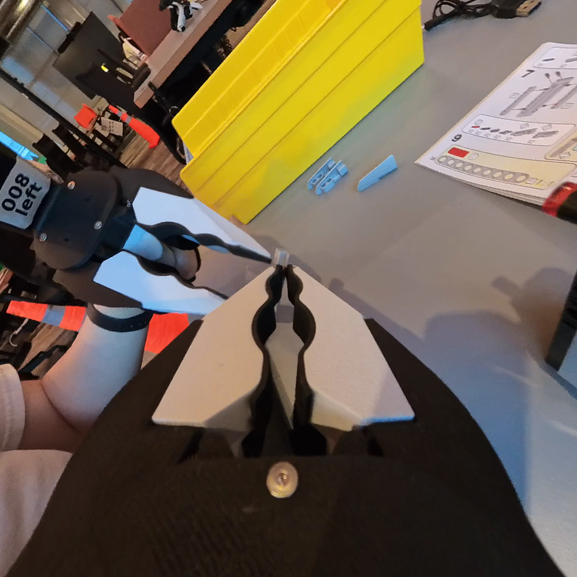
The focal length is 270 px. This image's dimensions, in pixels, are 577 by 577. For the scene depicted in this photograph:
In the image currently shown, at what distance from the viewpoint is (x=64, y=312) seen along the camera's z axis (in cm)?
110.0

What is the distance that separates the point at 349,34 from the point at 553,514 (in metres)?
0.352

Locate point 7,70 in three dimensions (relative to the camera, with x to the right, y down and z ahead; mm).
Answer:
(-5161, -4003, 5006)

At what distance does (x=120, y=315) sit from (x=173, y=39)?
1908 mm

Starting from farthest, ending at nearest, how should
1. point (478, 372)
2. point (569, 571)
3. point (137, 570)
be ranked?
point (478, 372) → point (569, 571) → point (137, 570)

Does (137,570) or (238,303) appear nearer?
(137,570)

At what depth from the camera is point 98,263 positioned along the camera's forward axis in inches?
6.89

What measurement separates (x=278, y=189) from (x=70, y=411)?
35.0 cm

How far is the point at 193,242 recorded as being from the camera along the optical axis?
205 mm

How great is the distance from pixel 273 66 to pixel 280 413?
46.8cm

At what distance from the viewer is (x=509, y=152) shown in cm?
19.0

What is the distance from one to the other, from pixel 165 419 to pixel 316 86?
1.015 feet

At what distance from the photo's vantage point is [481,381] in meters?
0.145

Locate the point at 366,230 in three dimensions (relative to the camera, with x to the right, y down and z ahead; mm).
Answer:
(68, -50, 236)

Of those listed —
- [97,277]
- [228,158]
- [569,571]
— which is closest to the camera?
[569,571]

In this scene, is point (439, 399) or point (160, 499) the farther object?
point (439, 399)

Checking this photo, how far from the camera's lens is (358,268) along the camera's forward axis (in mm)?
223

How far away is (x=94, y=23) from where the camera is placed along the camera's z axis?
4.897m

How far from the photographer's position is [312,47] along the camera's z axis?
0.242 metres

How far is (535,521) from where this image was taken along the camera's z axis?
11.4 cm

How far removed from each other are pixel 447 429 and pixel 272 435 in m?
0.145

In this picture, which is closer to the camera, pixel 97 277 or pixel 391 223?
pixel 97 277

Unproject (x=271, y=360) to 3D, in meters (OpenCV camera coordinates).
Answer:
(-0.015, 0.061, 0.230)
